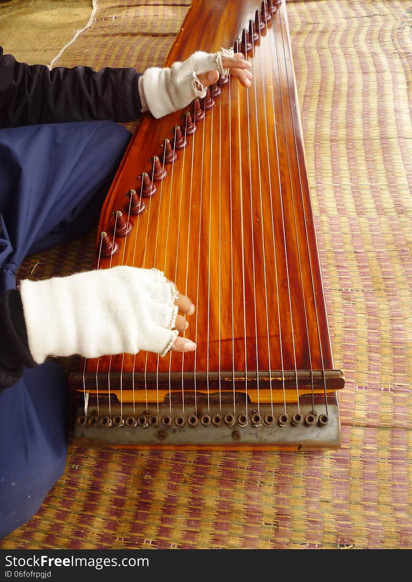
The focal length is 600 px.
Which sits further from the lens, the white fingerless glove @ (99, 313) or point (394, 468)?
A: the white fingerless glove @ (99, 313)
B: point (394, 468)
B
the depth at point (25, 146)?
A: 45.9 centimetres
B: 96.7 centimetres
B
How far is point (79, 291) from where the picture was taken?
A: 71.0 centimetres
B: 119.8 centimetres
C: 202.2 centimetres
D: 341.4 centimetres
A
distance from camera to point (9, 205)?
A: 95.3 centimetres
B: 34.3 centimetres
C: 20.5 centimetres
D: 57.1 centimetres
A
